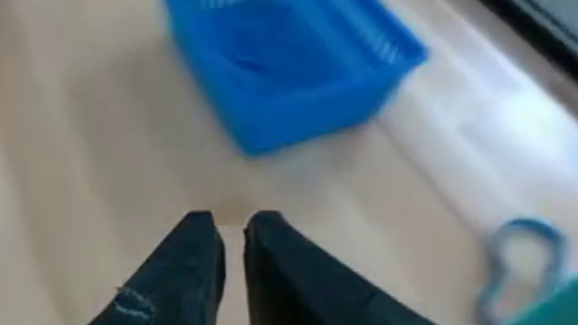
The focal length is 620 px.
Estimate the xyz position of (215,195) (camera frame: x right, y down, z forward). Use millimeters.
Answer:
(-41, 18, 341)

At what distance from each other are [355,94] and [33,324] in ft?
0.665

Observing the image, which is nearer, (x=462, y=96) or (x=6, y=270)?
(x=6, y=270)

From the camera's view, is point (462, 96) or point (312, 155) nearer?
point (312, 155)

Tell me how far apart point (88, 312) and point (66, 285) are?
19 millimetres

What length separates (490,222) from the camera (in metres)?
0.356

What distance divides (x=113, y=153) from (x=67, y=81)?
0.228ft

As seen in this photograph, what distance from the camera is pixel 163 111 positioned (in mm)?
375

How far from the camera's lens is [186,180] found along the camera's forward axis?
0.345 meters

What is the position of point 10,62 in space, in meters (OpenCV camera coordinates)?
(-0.184, -0.066, 0.386)

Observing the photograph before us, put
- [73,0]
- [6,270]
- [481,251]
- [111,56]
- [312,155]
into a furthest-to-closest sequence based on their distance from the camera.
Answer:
[73,0] > [111,56] > [312,155] > [481,251] > [6,270]

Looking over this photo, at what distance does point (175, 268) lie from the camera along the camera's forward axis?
80 mm

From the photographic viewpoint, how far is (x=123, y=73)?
1.283 ft

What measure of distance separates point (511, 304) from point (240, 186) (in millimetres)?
146

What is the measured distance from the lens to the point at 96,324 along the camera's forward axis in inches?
2.57

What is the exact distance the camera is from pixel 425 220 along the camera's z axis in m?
0.351

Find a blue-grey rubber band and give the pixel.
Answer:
[519,262]

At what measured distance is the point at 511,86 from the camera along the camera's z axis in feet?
1.402
